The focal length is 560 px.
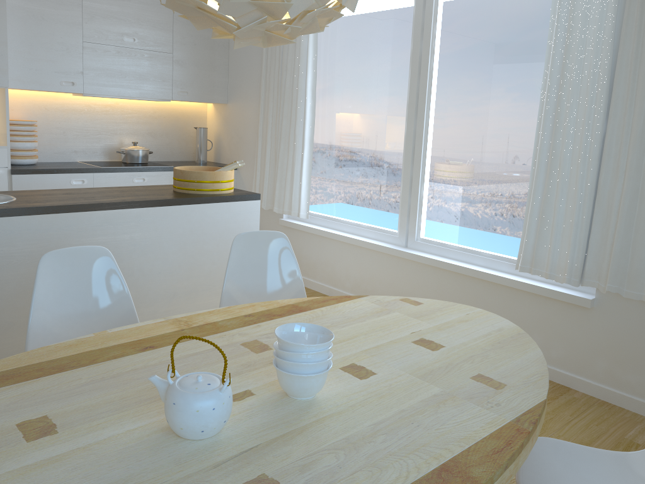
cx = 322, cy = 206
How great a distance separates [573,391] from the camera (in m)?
3.12

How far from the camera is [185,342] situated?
66.9 inches

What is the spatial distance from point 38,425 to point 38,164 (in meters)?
3.89

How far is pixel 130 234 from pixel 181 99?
255cm

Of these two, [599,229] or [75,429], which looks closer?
[75,429]

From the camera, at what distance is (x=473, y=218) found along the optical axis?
12.0ft

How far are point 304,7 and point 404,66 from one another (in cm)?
292

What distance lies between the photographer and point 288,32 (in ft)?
4.26

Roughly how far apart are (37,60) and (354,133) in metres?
2.55

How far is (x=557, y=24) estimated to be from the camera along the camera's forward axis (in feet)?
9.91

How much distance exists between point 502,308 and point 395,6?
224 centimetres

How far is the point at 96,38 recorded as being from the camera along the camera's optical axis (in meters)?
4.63

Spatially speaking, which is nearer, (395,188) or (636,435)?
(636,435)

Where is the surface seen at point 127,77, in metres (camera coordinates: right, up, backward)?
(-1.69, 1.12, -4.85)

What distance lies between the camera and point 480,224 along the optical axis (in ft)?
11.9

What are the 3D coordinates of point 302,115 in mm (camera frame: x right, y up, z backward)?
(-170, 764, -4641)

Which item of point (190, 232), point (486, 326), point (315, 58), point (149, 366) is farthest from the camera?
point (315, 58)

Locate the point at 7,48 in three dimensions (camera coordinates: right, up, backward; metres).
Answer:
(-2.28, 1.14, -4.03)

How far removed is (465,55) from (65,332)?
2857 millimetres

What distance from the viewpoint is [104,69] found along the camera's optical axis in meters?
4.70

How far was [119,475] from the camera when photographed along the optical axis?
3.48 feet

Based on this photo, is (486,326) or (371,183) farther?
(371,183)

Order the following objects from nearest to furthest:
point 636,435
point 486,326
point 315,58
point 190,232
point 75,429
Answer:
point 75,429 → point 486,326 → point 636,435 → point 190,232 → point 315,58
